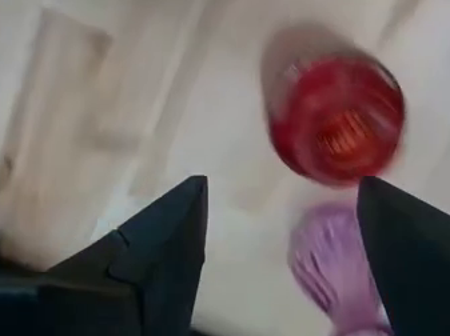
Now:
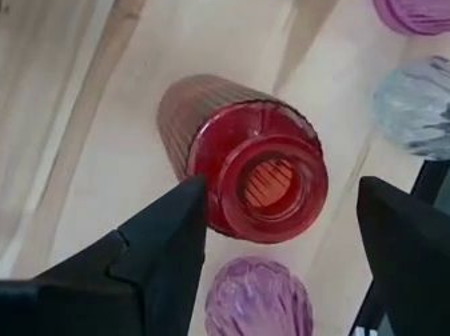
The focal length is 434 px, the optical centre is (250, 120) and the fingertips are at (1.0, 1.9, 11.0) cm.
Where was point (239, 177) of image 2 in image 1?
[319, 125]
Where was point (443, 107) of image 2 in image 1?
out of view
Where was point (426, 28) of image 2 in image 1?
out of view
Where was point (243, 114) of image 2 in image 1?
[332, 66]
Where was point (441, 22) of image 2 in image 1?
out of view
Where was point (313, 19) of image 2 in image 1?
out of view
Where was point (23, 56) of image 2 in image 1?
[147, 0]
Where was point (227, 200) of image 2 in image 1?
[306, 146]
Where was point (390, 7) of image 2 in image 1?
out of view
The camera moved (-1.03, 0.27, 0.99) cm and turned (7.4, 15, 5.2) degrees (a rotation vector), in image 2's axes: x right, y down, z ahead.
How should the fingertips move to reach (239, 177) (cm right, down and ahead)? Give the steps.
Same point in image 1: (319, 125)
Lens distortion: small
Corrected for the turn = (319, 125) rotated by (-7.4, -15, -5.2) degrees = (207, 180)
Shift in x = 207 - 239 = -32 px
Pixels from centre = 207 - 250 = -43 px
Depth = (focal length · move right - pixels from centre · move ahead) / shift = (434 · (-1.03) - (-43) · 0.99) / (-32) = (-447.02 - (-42.57)) / (-32) = -404.45 / (-32) = 12.6 cm
Right of the camera = (x - centre x) · depth / focal length = (239 - 250) · 12.6 / 434 = -0.3 cm
Down from the camera = (y - centre y) · depth / focal length = (177 - 120) · 12.6 / 434 = 1.7 cm
From the fingertips = (right, down, depth) - fingertips = (-0.3, 1.7, 12.6) - (1.0, 1.9, 11.0) = (-1.3, -0.2, 1.6) cm
Is that point where the fingertips would close? no
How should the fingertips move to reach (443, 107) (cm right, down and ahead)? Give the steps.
Same point in image 1: out of view, so can't triangulate
Estimated depth ≈ 22.5 cm
Right of the camera = (x - centre x) · depth / focal length = (443 - 250) · 22.5 / 434 = 10.0 cm
Down from the camera = (y - centre y) · depth / focal length = (107 - 120) · 22.5 / 434 = -0.7 cm
From the fingertips = (right, down, depth) - fingertips = (10.0, -0.7, 22.5) - (1.0, 1.9, 11.0) = (9.0, -2.6, 11.5) cm
Is that point where the fingertips would close? no
